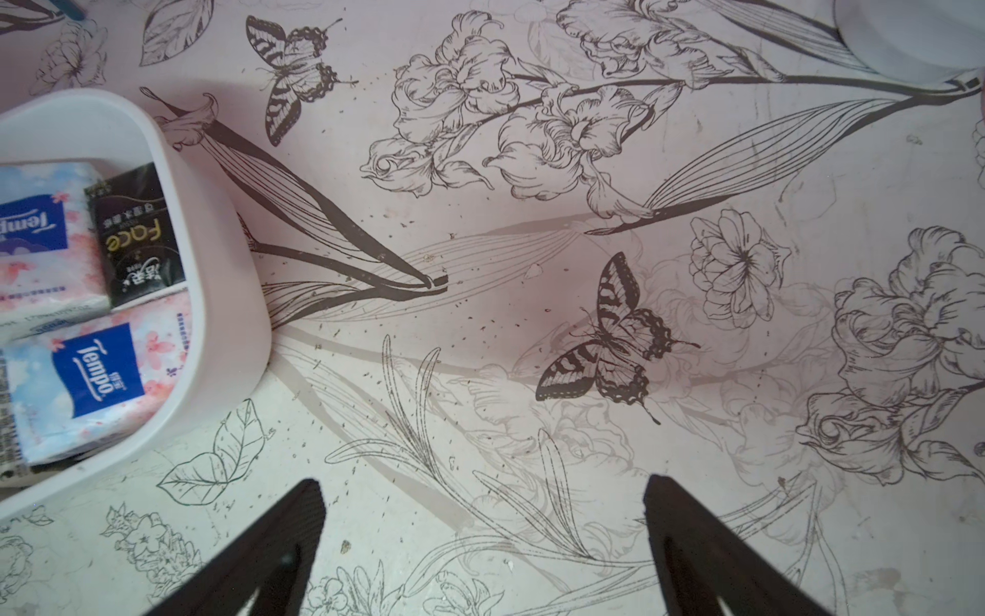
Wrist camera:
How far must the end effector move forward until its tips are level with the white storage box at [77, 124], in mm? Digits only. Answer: 122
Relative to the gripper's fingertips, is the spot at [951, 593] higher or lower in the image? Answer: Lower.
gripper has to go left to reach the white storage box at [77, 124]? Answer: Yes.
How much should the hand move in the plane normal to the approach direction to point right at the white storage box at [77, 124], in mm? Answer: left: 201 / up: 85
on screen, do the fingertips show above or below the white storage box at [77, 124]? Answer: Below.
